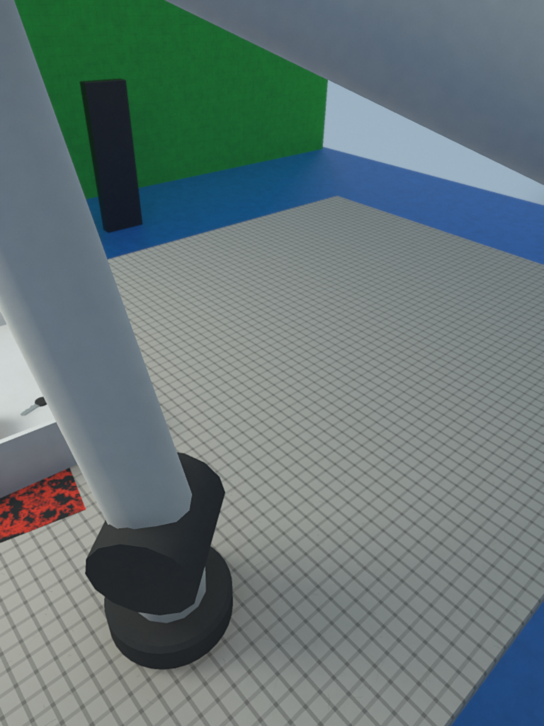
[INFO] true distance the key at (37, 404) to pixel (235, 565): 15.0 inches.
[INFO] extra depth of the key at (37, 404) over pixel (235, 565): 7.6 inches.
[INFO] closer to viewer pixel (413, 638) vs pixel (43, 66): Pixel (413, 638).
[INFO] range to pixel (8, 259): 10.9 inches.
[INFO] pixel (422, 217) z-depth: 152.8 inches.
[INFO] camera depth of pixel (367, 6): 8.0 inches.
[INFO] pixel (135, 119) observed depth: 158.2 inches.
